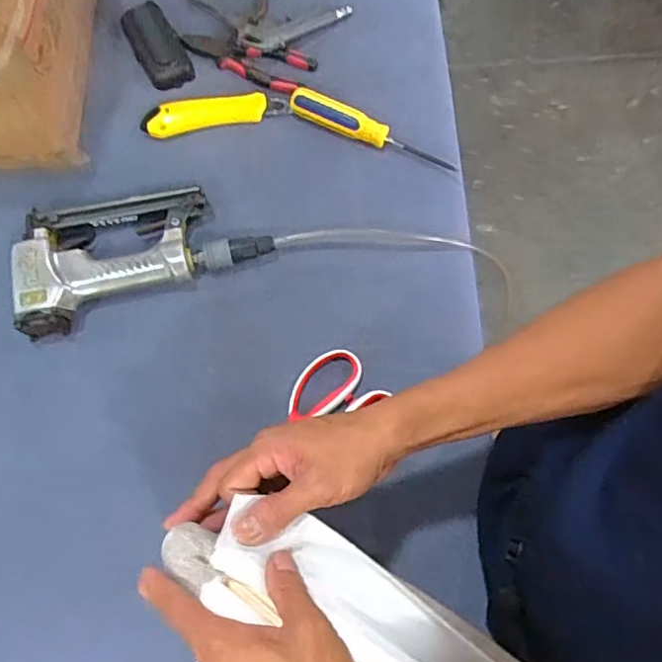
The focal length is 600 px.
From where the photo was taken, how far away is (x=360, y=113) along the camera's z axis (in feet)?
2.172

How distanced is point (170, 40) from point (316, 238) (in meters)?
0.301

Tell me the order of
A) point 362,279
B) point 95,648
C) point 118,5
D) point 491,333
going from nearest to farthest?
1. point 95,648
2. point 362,279
3. point 118,5
4. point 491,333

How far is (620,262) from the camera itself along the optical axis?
142.7cm

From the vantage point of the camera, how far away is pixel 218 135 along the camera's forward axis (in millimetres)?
676

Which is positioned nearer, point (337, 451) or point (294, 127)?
point (337, 451)

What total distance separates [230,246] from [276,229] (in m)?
0.069

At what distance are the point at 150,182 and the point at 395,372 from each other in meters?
0.331

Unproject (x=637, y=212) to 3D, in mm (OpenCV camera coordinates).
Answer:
(762, -293, 1466)

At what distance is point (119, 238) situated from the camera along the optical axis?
63.1 cm

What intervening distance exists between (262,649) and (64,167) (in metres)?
0.532

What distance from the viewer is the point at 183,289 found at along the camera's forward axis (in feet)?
2.041

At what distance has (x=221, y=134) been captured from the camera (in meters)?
0.677

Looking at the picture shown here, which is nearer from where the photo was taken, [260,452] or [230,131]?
[260,452]

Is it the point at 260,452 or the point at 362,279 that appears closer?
the point at 260,452

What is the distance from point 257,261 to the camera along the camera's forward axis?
62.8 cm

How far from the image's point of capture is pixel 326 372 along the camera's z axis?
593 mm

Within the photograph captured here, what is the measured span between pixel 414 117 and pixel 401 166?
0.203ft

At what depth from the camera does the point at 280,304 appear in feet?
2.023

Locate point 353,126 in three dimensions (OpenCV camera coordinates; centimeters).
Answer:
(2.5, -22.7, 66.7)

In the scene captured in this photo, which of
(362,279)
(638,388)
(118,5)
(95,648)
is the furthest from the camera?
(118,5)

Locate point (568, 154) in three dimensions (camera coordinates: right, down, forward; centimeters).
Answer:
(60.8, -45.1, 151.7)

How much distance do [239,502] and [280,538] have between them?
3.5 centimetres
